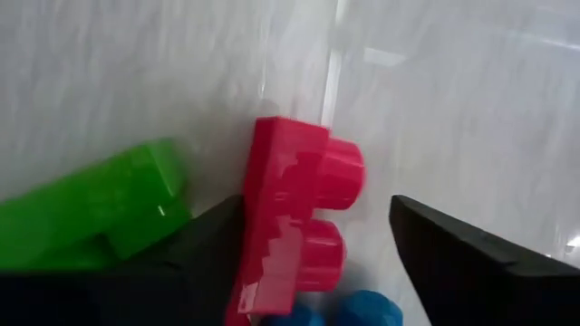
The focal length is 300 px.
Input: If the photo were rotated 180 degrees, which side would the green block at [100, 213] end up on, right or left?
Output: right
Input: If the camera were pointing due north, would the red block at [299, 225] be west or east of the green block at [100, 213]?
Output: east
